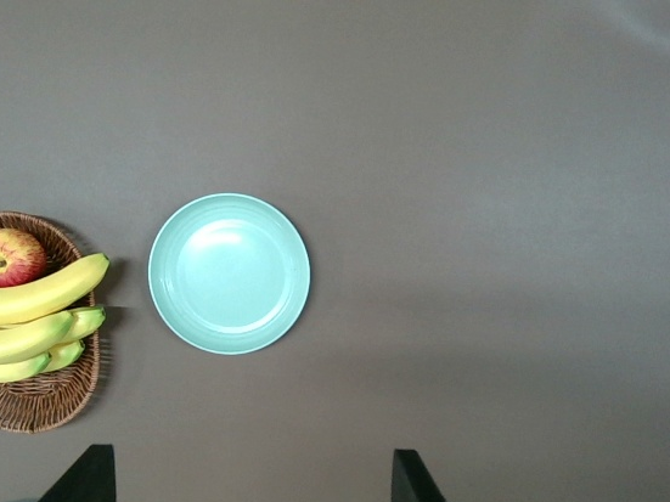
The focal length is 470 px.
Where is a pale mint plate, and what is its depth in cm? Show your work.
Position in the image: (227, 275)
Edges: (148, 274), (310, 274)
Size in pixels = 310 - 148 = 162 px
True size ≈ 19.9 cm
Depth = focal length * true size / size in pixels = 470 * 19.9 / 162 = 57.7 cm
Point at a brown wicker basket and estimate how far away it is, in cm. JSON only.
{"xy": [15, 409], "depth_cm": 61.0}
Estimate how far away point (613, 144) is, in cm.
57.6
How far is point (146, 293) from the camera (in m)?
0.606
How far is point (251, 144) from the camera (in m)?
0.580
